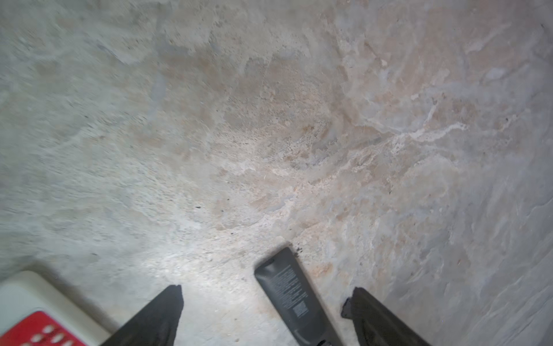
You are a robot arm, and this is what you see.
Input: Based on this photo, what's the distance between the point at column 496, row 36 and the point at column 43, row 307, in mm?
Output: 526 mm
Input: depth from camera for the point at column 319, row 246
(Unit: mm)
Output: 220 mm
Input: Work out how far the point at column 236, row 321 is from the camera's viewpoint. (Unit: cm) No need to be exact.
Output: 21 cm
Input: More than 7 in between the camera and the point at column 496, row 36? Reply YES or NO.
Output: YES
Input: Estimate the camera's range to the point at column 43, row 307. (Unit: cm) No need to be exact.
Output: 15 cm
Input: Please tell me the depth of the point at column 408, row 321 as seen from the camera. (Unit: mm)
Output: 278 mm
